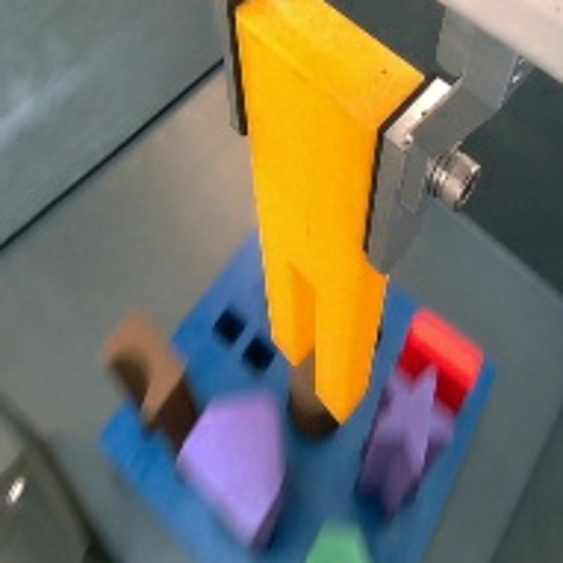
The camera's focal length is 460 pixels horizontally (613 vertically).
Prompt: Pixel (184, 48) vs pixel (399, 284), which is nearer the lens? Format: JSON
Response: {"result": "pixel (399, 284)"}

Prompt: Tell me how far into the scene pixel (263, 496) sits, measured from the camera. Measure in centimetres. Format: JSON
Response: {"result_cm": 24.4}

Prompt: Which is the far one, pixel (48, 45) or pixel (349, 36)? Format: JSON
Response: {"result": "pixel (48, 45)"}

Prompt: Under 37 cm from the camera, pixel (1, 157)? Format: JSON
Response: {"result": false}

